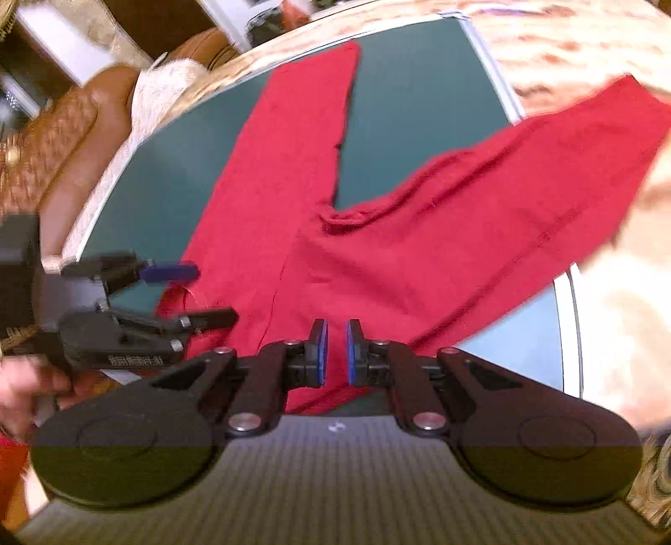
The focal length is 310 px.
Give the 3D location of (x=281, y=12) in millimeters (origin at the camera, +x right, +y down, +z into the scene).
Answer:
(-403, -1713, 1598)

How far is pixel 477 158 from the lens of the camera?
0.653 ft

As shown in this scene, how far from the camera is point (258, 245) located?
26.9 centimetres

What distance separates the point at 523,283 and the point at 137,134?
1.703 m

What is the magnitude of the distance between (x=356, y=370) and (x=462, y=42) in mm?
422

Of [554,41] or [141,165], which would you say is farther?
[141,165]

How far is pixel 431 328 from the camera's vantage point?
0.553 ft

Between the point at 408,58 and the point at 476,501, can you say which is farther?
the point at 408,58

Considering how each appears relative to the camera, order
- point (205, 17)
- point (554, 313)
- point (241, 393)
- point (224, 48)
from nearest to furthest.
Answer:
point (241, 393), point (554, 313), point (224, 48), point (205, 17)

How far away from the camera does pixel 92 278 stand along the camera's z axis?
0.630ft

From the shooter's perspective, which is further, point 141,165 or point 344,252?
point 141,165

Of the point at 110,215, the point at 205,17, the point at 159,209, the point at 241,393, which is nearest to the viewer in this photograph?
the point at 241,393

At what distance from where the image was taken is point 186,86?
3.924 ft

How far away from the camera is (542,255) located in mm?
163

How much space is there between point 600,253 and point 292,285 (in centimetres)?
22.3

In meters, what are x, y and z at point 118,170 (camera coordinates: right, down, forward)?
(-0.981, -0.407, 1.079)

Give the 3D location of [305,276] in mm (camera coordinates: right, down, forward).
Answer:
(-26, 10, 228)

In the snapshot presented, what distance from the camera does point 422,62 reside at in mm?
319

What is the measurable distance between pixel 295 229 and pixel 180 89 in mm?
1452

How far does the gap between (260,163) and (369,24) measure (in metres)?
0.419

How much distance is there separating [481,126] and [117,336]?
1.048 feet

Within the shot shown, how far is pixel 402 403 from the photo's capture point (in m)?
0.064

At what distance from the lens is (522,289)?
0.526 ft
